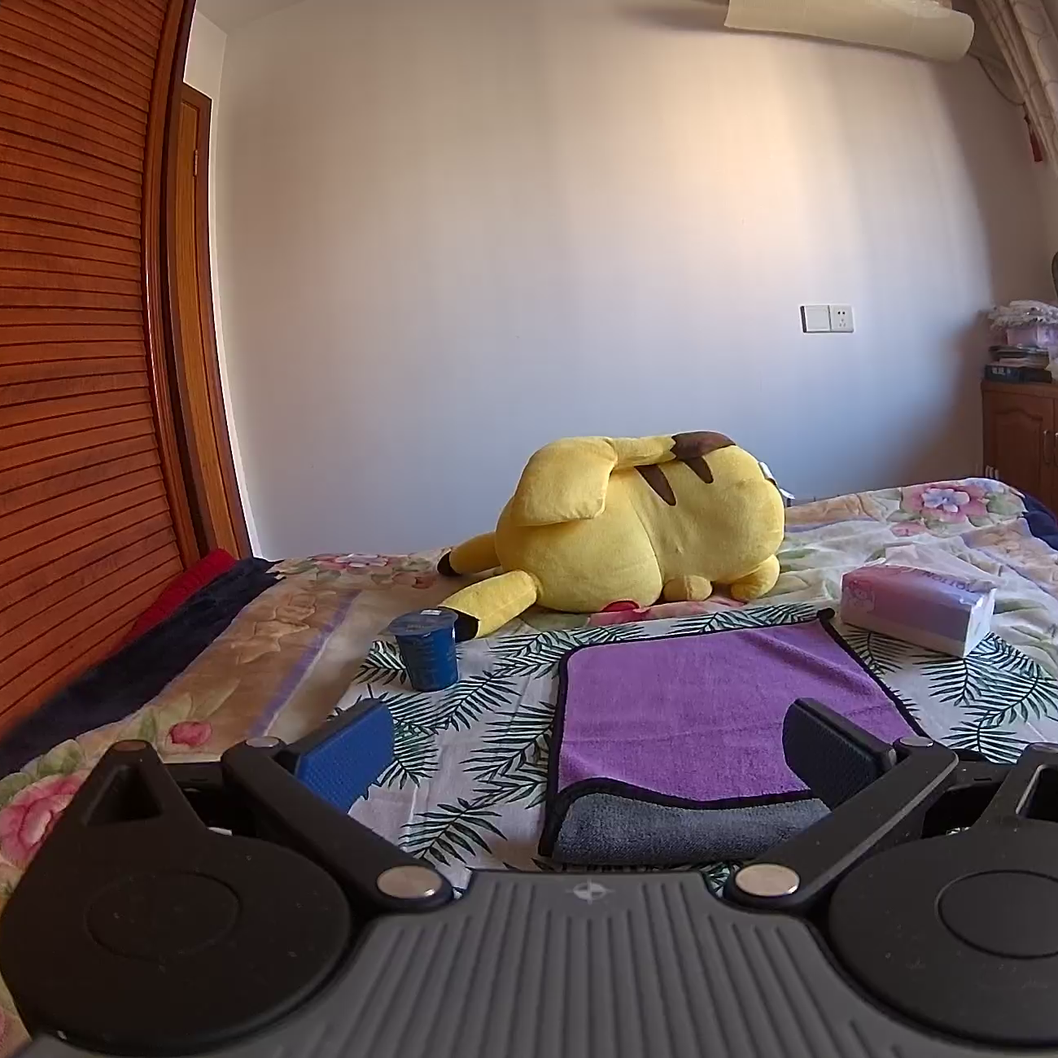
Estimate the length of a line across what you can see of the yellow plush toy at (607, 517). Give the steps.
Actual size ≈ 21.1 cm
Edge pixels: (597, 437), (619, 601)
Size in the image = √((619 - 597)² + (601 - 437)²) = 165 px
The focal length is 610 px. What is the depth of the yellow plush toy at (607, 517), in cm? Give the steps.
Distance from the camera = focal length · actual size / size in the image = 610 · 21.1 / 165 = 78.0 cm
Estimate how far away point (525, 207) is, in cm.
153.4
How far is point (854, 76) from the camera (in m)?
1.37
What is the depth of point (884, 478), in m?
1.77
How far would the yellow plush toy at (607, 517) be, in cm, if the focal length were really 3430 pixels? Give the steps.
Distance from the camera = focal length · actual size / size in the image = 3430 · 21.1 / 165 = 438.6 cm
